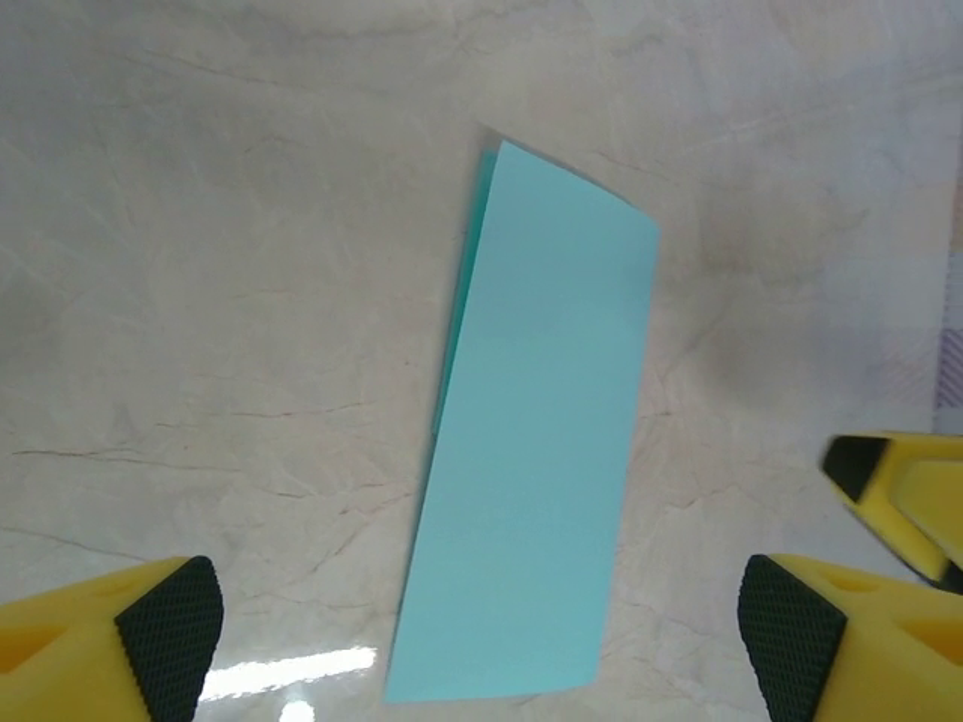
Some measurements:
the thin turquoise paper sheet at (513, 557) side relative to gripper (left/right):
Right.
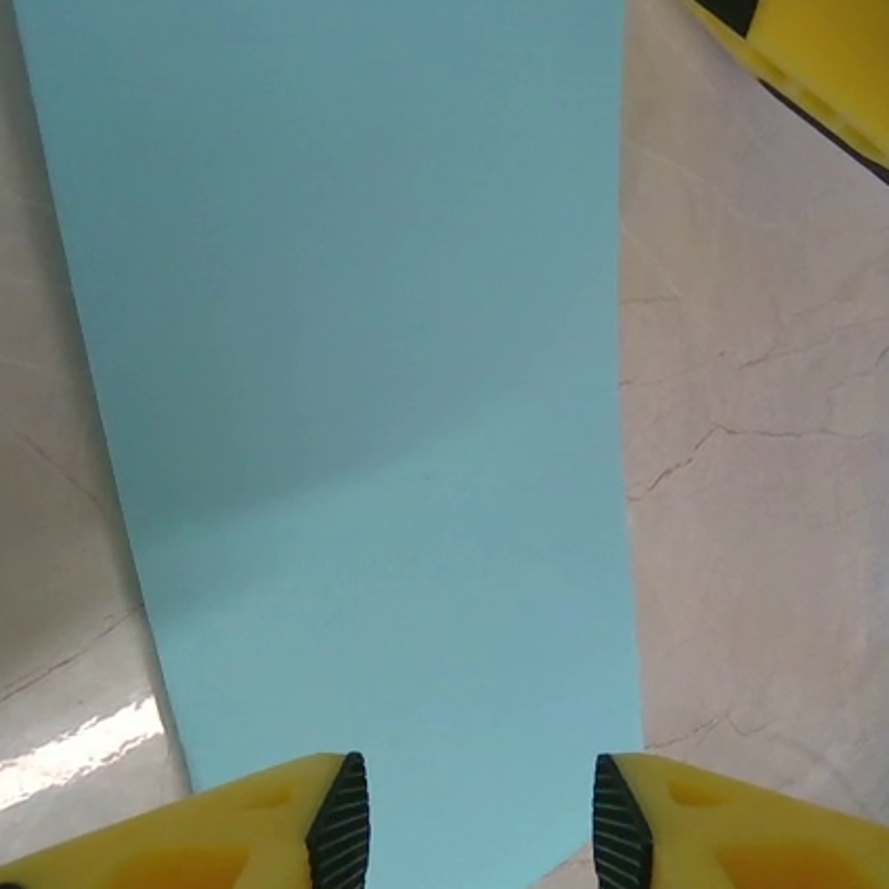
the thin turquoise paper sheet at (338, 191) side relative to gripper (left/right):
Left.
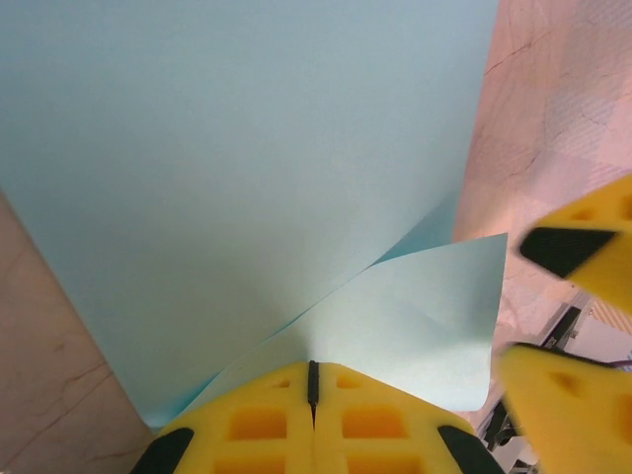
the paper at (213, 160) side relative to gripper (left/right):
Left.
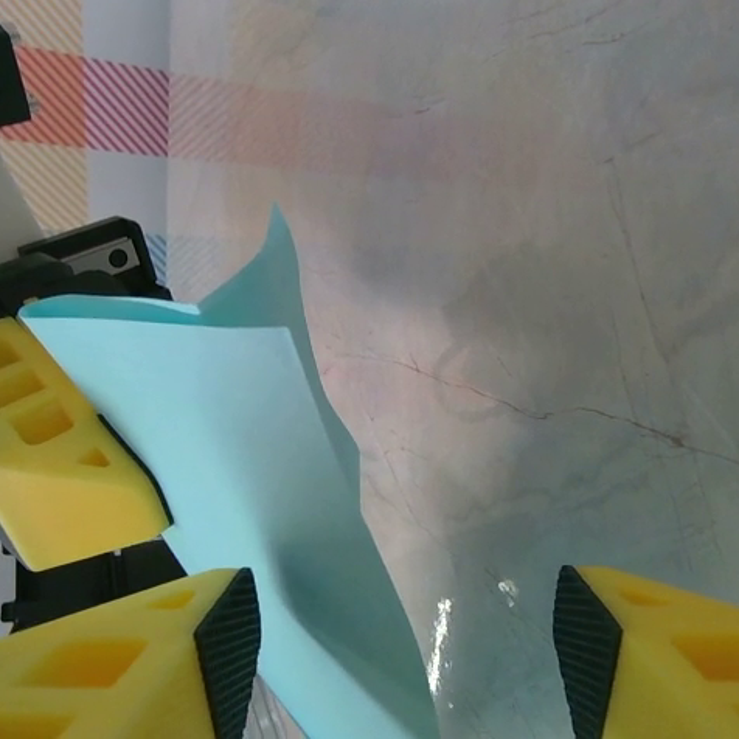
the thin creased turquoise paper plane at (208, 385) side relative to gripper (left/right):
Left.
